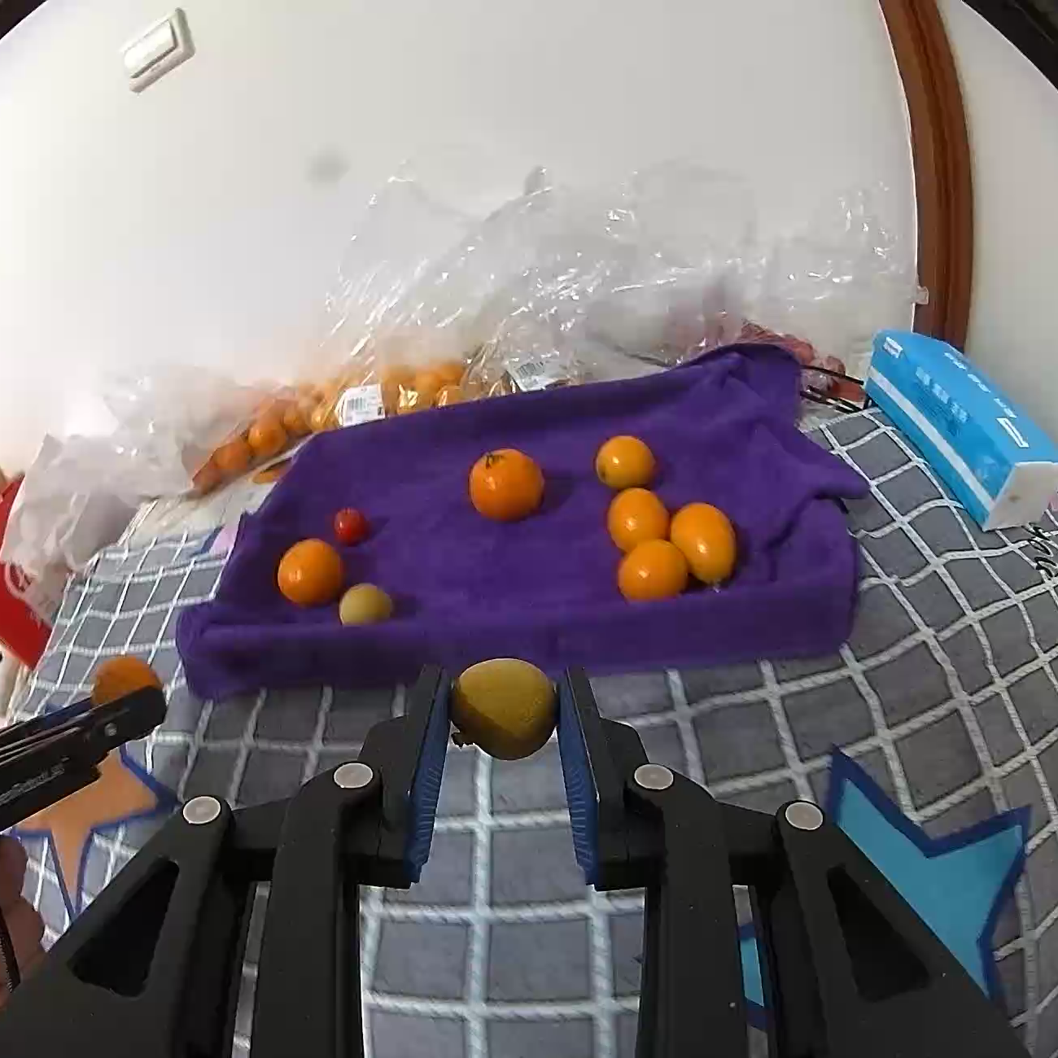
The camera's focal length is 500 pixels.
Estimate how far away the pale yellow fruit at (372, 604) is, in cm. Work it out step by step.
True size ≈ 2.8 cm
Edges: (338, 604), (392, 604)
Size in the image = 392 - 338 = 54 px
Distance = focal length × true size / size in the image = 500 × 2.8 / 54 = 25.9 cm
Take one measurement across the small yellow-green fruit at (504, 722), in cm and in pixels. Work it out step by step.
True size ≈ 2.4 cm
Edges: (504, 658), (504, 760)
Size in the image = 760 - 658 = 102 px
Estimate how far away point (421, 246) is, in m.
0.370
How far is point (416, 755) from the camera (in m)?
0.080
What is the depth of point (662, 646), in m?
0.201
